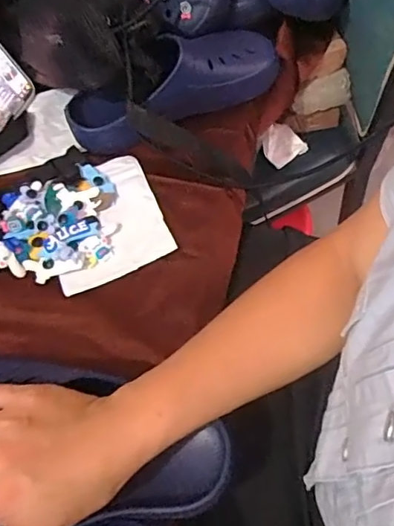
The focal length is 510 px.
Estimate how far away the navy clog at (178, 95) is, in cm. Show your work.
Endpoints: (69, 127), (272, 43)
Physical size ~ 26.1 cm
Apparent size = sqrt((272 - 69)**2 + (127 - 43)**2) = 220 px
Distance from the camera = focal length * physical size / apparent size = 510 * 26.1 / 220 = 60.5 cm
